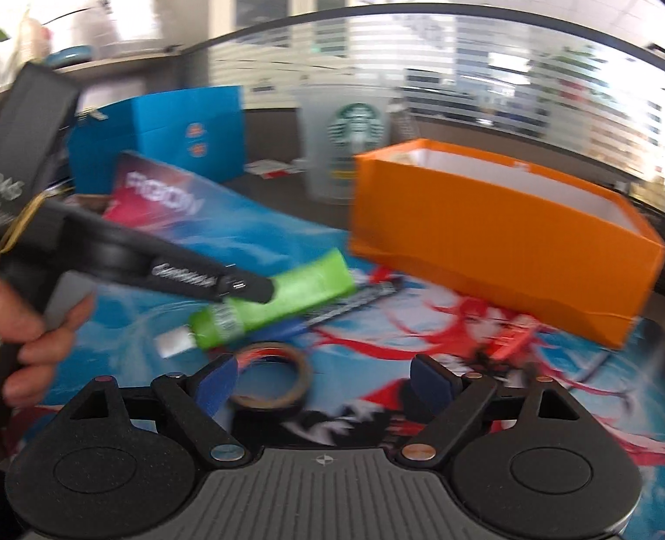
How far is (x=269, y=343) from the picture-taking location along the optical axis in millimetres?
210

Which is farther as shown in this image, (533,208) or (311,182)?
(311,182)

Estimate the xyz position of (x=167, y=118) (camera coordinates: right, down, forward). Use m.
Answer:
(-0.256, -0.241, 0.422)

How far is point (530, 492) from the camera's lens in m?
0.038

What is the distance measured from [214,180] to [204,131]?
9.8 centimetres

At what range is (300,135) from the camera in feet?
2.204

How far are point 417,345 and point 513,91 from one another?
0.451 meters

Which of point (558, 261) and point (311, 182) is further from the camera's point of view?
point (311, 182)

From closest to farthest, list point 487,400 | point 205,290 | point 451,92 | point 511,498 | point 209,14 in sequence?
point 511,498 < point 487,400 < point 205,290 < point 451,92 < point 209,14

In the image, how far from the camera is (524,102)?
1.325 ft

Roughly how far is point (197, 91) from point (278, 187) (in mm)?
229

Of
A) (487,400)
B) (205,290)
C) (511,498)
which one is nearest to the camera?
(511,498)

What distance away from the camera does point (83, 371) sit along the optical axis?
0.593ft

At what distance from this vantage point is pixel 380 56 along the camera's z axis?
50.1 centimetres

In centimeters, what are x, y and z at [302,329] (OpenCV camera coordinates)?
(-2.1, 4.3, 23.2)

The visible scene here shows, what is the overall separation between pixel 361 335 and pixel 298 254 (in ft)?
0.442

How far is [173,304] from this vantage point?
257 millimetres

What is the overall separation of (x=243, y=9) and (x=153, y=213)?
0.836 m

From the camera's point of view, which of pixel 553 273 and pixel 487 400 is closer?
pixel 487 400

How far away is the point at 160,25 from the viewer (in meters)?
0.679

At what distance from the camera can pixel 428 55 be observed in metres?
0.455

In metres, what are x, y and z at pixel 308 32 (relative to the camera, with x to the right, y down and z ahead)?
(-0.046, -0.499, 0.548)

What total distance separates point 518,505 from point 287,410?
0.503 feet
